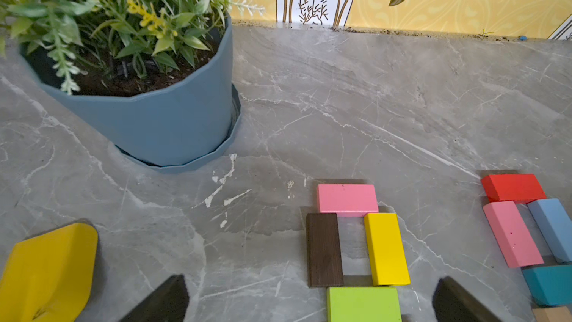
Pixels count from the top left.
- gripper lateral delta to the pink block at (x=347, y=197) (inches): 1.7 right
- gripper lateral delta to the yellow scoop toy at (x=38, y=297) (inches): 7.4 left
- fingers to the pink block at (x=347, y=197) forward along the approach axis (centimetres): 14.5
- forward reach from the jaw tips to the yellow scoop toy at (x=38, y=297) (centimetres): 5.3
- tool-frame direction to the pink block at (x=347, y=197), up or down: down
